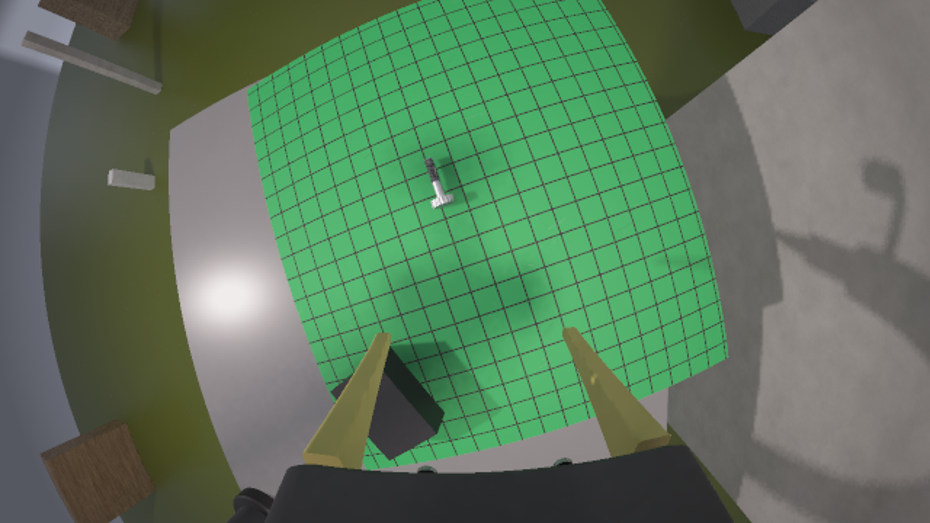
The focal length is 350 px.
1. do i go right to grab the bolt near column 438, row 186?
No.
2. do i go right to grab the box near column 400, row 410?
No.
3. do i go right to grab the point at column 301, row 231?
No.
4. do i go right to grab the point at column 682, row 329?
Yes.
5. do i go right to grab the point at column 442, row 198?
No.
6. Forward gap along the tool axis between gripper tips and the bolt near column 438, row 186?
About 5.6 inches.
